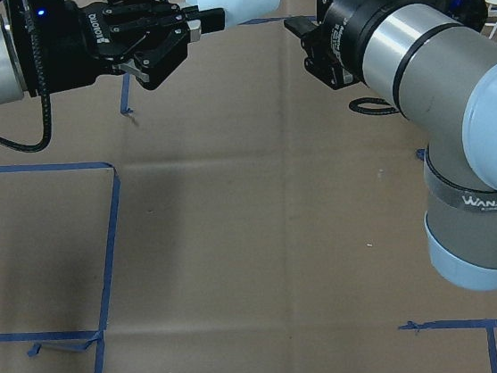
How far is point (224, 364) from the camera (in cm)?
77.3
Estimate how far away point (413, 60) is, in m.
0.418
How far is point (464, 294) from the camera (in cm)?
79.5
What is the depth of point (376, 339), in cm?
77.5
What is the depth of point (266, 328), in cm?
78.7
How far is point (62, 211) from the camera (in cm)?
87.2
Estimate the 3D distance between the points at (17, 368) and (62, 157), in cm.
29.4
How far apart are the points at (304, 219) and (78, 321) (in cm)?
32.2
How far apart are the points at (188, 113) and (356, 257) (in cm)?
32.5
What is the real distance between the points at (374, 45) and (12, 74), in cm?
28.5
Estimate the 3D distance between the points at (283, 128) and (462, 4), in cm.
43.5
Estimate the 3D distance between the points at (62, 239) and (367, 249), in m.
0.417
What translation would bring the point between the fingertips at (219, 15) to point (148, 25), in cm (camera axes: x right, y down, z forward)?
-5.8, 1.9, -4.4
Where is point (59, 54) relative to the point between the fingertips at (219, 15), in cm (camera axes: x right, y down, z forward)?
-12.4, 5.1, -7.8
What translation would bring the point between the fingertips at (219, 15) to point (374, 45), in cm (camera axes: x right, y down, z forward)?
12.3, 5.4, -13.6
